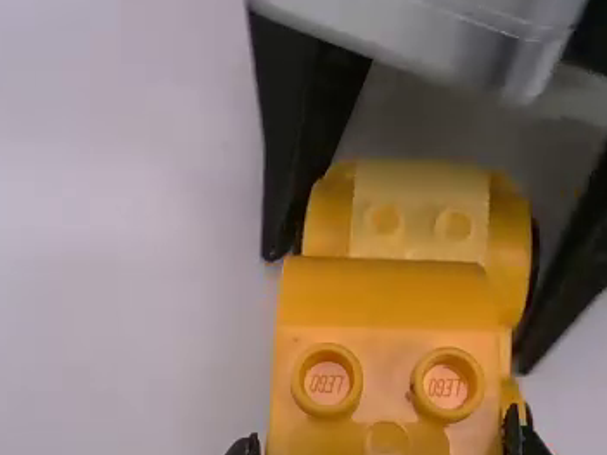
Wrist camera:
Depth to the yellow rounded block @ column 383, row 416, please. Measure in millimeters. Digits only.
90
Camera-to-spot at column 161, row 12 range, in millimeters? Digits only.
227
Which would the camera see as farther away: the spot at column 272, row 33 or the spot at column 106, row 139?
spot at column 106, row 139
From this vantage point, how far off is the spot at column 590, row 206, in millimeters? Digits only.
154
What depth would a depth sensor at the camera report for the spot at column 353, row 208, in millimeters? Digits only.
160
